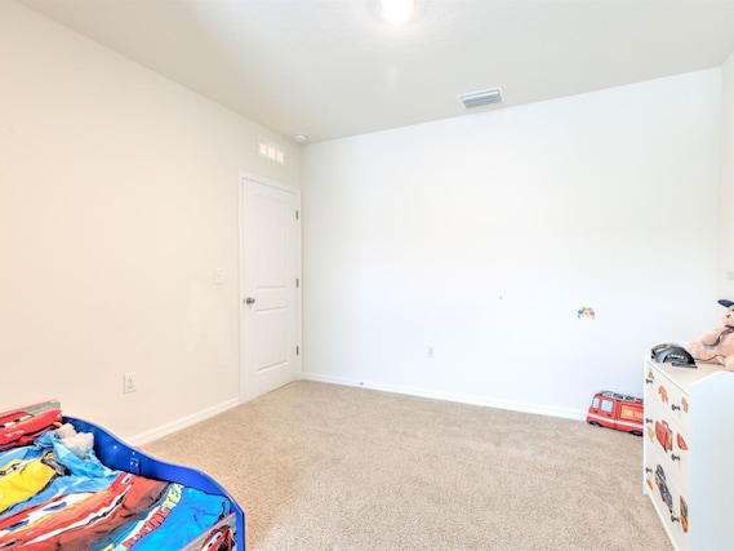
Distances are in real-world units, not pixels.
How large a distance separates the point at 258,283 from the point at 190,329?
2.67 feet

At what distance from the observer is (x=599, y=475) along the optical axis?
2.16m

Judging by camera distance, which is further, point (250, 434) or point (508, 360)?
point (508, 360)

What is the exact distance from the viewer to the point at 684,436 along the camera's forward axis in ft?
4.77

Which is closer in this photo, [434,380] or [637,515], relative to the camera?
[637,515]

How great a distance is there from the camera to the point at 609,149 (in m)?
2.91

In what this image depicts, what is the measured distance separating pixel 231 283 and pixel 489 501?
2465mm

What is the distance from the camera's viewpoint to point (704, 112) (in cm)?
266

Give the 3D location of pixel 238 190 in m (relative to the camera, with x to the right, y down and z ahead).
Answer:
(-1.13, -0.74, 3.30)

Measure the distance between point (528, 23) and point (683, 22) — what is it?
856mm

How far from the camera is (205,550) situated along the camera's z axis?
3.84ft

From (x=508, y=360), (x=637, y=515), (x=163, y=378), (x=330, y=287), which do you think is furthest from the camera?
(x=330, y=287)

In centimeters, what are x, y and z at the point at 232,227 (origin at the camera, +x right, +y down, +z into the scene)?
(-116, -41, 326)

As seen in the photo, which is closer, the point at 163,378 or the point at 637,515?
the point at 637,515

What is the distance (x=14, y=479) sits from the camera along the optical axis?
1.44 metres

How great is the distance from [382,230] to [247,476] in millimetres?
2414

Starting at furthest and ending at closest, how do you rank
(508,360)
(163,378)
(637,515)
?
(508,360) > (163,378) > (637,515)

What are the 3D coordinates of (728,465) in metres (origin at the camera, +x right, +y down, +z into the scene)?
(1.29, 0.68, 1.37)

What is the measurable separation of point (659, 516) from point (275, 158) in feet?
12.4

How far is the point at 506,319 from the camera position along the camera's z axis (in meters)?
3.25

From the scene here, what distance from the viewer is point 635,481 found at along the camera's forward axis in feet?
6.83

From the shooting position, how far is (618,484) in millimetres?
2062

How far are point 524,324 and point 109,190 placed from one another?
10.5 feet
